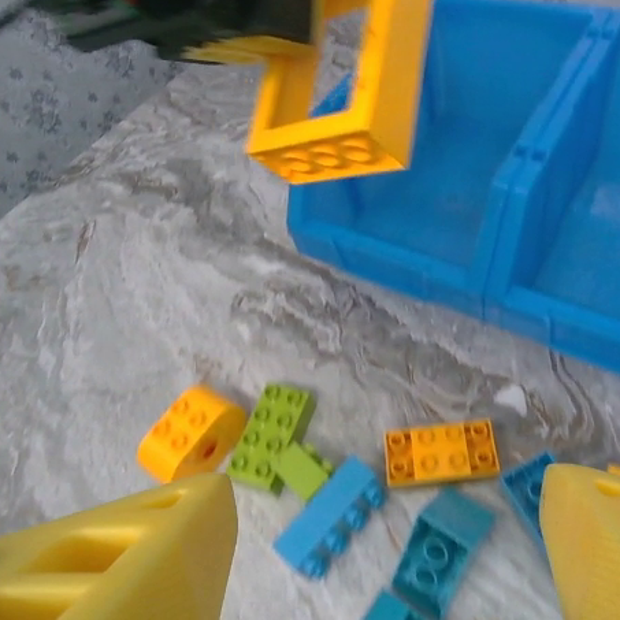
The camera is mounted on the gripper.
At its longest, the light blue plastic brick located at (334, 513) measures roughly six centimetres.
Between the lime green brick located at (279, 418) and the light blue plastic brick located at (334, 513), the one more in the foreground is the light blue plastic brick.
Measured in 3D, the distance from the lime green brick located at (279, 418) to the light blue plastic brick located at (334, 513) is seven centimetres.
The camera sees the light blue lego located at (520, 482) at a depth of twenty-nine centimetres.
